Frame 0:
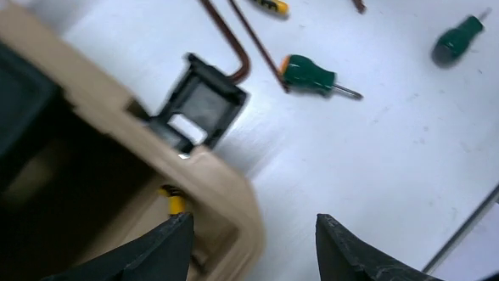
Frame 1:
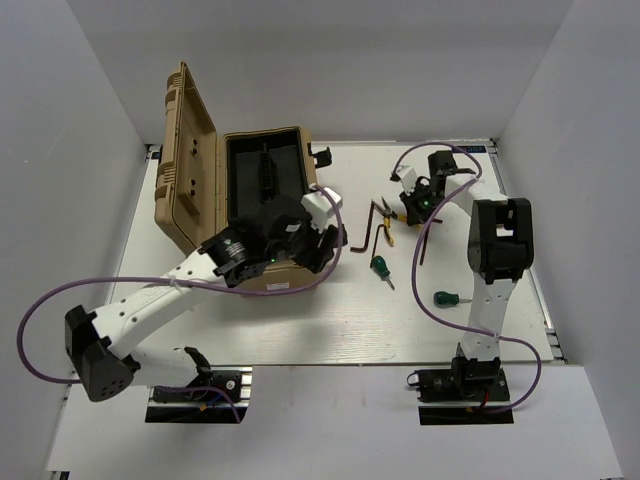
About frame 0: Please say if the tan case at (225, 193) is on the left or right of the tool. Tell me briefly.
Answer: The tan case at (225, 193) is positioned to the gripper's left.
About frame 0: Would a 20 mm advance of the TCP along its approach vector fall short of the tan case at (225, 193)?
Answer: Yes
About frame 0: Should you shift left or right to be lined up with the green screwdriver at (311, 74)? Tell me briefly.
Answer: To grasp the green screwdriver at (311, 74), the jaws have to slide right.
